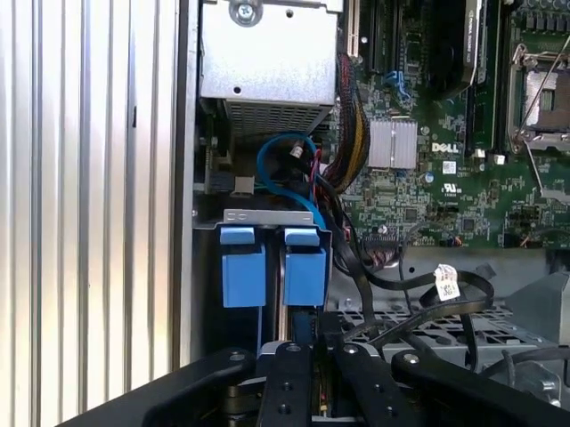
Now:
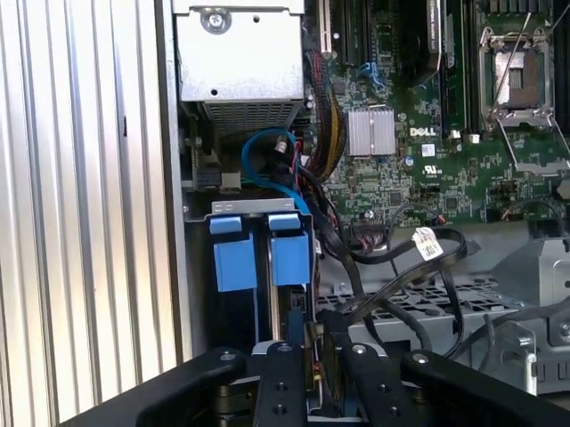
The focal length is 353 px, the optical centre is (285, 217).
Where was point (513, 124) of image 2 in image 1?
[540, 147]
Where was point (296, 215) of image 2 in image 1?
[314, 231]
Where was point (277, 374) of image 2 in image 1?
on the gripper
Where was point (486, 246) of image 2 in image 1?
[501, 273]
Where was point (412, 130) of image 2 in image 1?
[435, 145]
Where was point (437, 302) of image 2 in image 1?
[448, 329]
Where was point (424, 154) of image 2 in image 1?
[444, 171]
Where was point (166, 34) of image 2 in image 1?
[191, 21]
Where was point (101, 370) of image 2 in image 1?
[89, 370]
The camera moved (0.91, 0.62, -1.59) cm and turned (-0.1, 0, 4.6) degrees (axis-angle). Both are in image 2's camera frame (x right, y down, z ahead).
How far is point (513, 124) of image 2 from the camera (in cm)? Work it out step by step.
Match in image 1: (540, 147)
Lens distortion: small
Corrected for the turn = (540, 147) rotated by (0.1, 0, -4.6) degrees = (534, 126)
Disparity in x = 534 - 513 = 21 px
Pixels from centre = 534 - 285 = 249 px
Depth = (focal length · move right - pixels from centre · move ahead) / disparity = (353 · 0.91 - 249 · (-1.59)) / 21 = (321.23 - (-395.91)) / 21 = 717.14 / 21 = 34.1 cm
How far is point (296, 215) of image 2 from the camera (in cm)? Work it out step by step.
Match in image 1: (314, 231)
Lens distortion: small
Corrected for the turn = (314, 231) rotated by (0.1, 0, -4.6) degrees = (315, 228)
Disparity in x = 315 - 296 = 19 px
Pixels from centre = 315 - 285 = 30 px
Depth = (focal length · move right - pixels from centre · move ahead) / disparity = (353 · 0.91 - 30 · (-1.59)) / 19 = (321.23 - (-47.7)) / 19 = 368.93 / 19 = 19.4 cm
